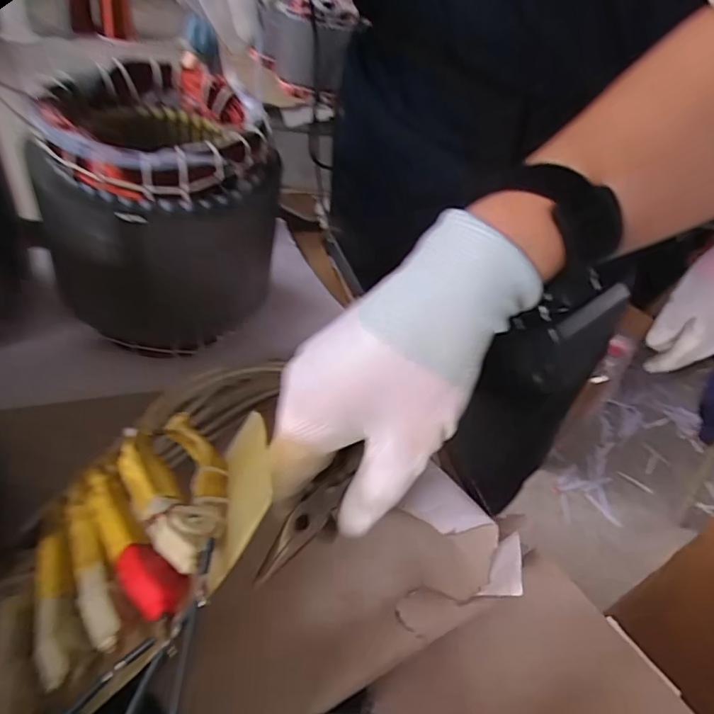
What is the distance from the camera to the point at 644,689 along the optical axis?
256 mm

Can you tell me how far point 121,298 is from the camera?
1.089 feet

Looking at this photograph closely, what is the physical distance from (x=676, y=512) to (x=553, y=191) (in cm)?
156.1

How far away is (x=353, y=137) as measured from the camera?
20.25 inches

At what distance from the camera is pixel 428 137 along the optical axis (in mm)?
491

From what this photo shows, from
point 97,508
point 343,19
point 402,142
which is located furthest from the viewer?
point 343,19

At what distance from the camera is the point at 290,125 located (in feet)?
3.710

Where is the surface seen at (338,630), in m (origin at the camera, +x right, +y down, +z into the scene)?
(-0.009, 0.132, 0.251)

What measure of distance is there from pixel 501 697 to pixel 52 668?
0.642 ft

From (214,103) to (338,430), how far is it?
0.917 feet

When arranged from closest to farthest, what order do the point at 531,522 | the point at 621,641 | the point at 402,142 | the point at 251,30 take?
the point at 621,641
the point at 251,30
the point at 402,142
the point at 531,522

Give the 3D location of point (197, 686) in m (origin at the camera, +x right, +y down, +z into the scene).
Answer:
(-0.070, 0.144, 0.229)

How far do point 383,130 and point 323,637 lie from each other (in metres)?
0.433

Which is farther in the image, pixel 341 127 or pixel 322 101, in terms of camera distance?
pixel 322 101

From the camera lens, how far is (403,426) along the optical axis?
0.713ft

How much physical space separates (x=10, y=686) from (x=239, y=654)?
0.295 ft

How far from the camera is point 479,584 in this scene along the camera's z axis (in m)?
0.273

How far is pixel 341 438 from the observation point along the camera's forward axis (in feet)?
0.730

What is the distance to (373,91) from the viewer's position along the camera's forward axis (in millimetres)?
486

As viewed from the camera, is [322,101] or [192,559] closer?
[192,559]

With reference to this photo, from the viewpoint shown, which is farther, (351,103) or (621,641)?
(351,103)

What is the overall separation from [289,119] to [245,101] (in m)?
0.826

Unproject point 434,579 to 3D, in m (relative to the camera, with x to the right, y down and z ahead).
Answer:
(0.041, 0.119, 0.278)
